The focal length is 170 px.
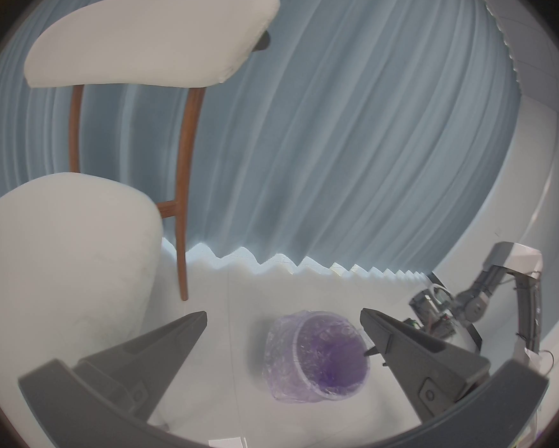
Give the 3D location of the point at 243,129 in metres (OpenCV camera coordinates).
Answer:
(-0.101, -0.269, 0.432)

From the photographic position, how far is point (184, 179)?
256 mm

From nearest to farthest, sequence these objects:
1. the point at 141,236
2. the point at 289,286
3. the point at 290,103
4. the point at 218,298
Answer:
the point at 141,236 → the point at 290,103 → the point at 218,298 → the point at 289,286

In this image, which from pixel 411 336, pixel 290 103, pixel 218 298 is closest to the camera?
pixel 411 336

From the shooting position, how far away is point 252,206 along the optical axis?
629 millimetres

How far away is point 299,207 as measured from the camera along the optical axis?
0.688 m

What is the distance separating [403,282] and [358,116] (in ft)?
4.623

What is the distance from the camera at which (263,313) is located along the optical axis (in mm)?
613

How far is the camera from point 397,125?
1.666 ft

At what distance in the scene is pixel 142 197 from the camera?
0.196 m

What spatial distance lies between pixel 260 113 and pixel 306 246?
0.580 metres

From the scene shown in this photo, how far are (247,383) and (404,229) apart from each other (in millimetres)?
1087

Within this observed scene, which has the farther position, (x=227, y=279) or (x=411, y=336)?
(x=227, y=279)

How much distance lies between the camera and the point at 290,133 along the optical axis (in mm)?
512

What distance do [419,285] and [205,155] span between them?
2.044 m

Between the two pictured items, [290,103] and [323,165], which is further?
[323,165]

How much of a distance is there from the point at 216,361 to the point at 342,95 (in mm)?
914

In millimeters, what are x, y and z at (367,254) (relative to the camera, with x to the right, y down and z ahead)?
(545, 185, 935)

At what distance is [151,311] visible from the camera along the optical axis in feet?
1.381

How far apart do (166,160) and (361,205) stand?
778 millimetres

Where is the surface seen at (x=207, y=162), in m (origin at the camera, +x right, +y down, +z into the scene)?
(-0.233, -0.200, 0.494)

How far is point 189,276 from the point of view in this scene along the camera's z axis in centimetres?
60.8
